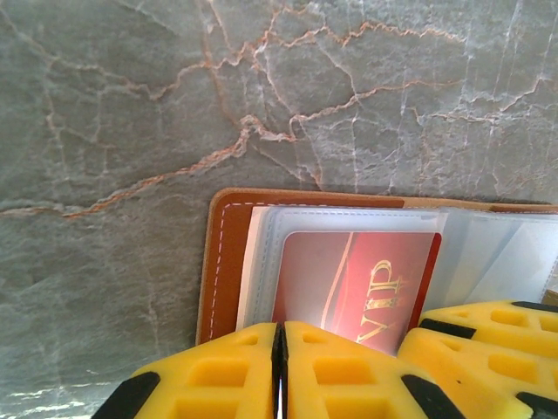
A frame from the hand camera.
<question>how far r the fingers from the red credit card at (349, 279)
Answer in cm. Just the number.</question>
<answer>2.5</answer>
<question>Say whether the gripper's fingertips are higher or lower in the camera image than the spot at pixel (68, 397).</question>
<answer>higher</answer>
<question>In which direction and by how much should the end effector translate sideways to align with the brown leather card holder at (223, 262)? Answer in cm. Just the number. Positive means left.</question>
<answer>1.4</answer>
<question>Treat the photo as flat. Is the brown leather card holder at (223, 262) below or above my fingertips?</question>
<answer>above</answer>
